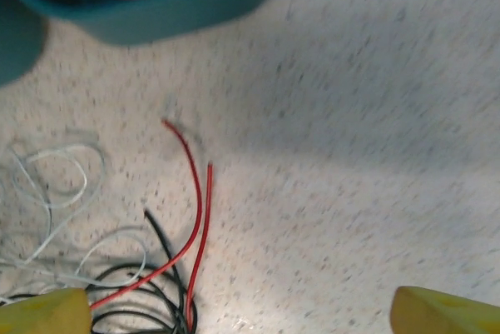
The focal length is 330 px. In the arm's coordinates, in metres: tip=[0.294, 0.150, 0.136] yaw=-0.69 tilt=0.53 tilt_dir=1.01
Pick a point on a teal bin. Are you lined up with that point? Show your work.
Teal bin: pixel (5, 31)
Going straight down, the gripper lands at: (253, 248)
Offset right in the picture ≈ -0.141 m
Offset up in the picture ≈ 0.131 m
Picture right, in the arm's axes = (cos(yaw), sin(yaw)) = (cos(-0.69), sin(-0.69)) = (0.771, -0.637)
Picture up, in the arm's axes = (-sin(yaw), cos(yaw)) = (0.637, 0.771)
Move = offset right × picture right + offset up × picture up = -0.141 × (0.771, -0.637) + 0.131 × (0.637, 0.771) = (-0.025, 0.191) m
New position = tip + move = (0.294, 0.150) + (-0.025, 0.191) = (0.269, 0.341) m
Length of the move = √((-0.025)² + 0.191²) = 0.193 m
Lined up (within 0.02 m)? 0.193 ≥ 0.02, so no
